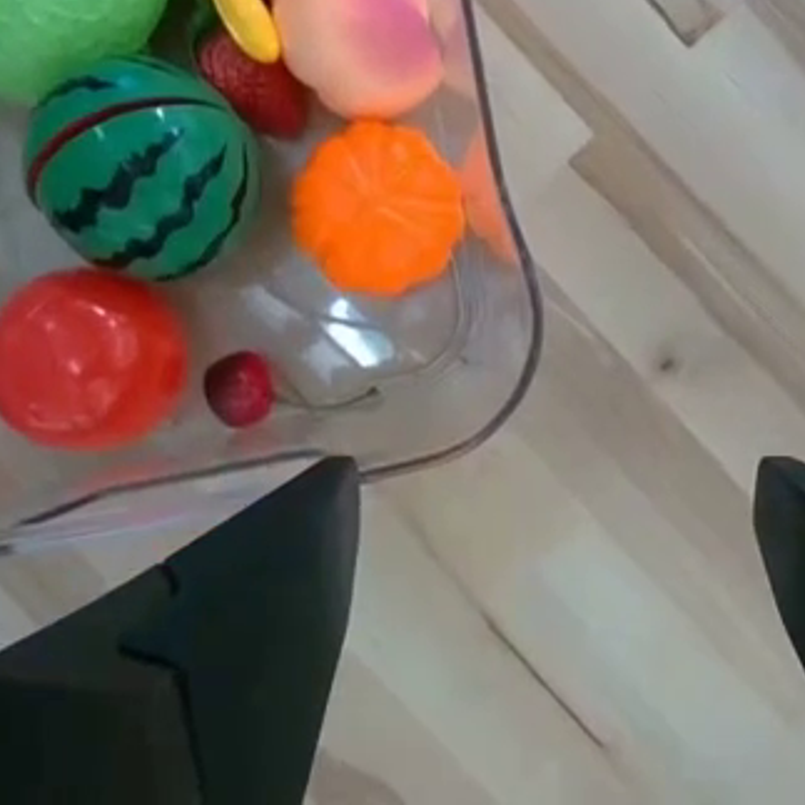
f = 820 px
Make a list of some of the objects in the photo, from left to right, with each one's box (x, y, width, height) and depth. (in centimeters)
green toy watermelon: [25, 57, 234, 225], 20.6 cm
red toy strawberry: [197, 27, 112, 113], 24.7 cm
red toy strawberry: [204, 351, 73, 78], 24.8 cm
orange toy pumpkin: [292, 120, 174, 177], 23.2 cm

